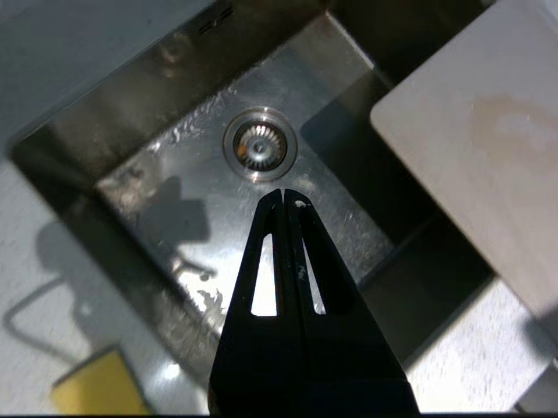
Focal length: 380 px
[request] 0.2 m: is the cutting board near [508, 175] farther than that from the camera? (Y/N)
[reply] Y.
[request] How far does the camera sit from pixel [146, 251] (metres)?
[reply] 0.578 m.
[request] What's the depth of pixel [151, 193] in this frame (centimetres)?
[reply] 60.6 cm.
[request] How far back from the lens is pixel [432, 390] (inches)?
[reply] 14.6 in.
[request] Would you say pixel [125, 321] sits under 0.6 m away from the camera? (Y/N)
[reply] Y.
